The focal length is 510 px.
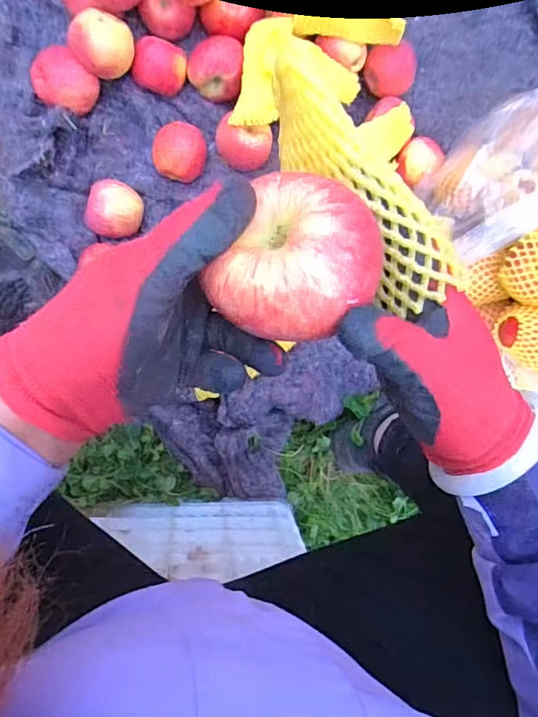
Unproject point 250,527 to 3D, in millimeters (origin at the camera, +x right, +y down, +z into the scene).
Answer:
(-27, 249, 746)

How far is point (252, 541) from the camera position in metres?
0.702

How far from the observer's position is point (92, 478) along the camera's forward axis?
769mm

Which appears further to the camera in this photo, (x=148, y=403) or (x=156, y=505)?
(x=156, y=505)

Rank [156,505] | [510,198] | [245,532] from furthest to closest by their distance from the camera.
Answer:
[156,505] > [245,532] > [510,198]

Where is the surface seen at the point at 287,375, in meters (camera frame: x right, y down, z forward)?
(0.027, 0.025, 0.741)

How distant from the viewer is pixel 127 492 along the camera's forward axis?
78.4 cm

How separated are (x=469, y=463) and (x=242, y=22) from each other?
0.695 metres

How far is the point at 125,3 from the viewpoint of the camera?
662 millimetres

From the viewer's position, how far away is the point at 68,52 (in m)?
0.678

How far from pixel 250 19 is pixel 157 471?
0.666m

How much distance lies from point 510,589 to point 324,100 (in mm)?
280

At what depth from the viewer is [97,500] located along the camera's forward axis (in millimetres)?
770

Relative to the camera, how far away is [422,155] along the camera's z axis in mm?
774

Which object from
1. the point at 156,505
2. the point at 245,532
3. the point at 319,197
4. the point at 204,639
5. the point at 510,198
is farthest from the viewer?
the point at 156,505

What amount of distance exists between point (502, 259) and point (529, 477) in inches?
20.06

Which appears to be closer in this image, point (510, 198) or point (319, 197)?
point (319, 197)

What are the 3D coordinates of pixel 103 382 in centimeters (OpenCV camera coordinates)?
(-7.5, 1.1, 23.1)

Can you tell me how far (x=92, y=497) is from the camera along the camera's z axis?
0.767 meters

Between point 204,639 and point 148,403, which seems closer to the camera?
point 204,639

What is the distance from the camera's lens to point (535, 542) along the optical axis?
0.904 feet

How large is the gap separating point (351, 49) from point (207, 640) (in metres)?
0.791

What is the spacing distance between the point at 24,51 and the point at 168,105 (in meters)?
0.209
